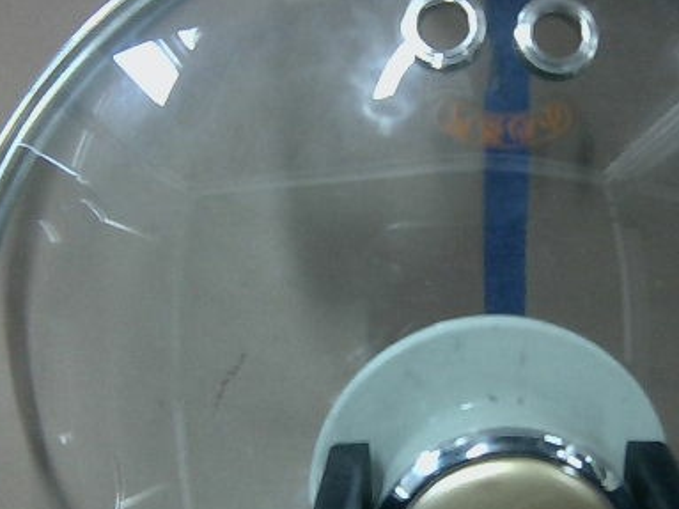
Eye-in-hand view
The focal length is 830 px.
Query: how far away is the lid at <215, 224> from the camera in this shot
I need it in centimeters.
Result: approx. 20.0 cm
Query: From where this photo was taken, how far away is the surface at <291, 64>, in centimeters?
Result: approx. 18.9 cm
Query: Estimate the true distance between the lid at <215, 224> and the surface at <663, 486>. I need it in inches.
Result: approx. 4.6 in
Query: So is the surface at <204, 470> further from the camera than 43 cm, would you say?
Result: no
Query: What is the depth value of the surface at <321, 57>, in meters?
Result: approx. 0.188 m
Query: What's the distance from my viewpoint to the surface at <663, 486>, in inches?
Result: approx. 5.0 in
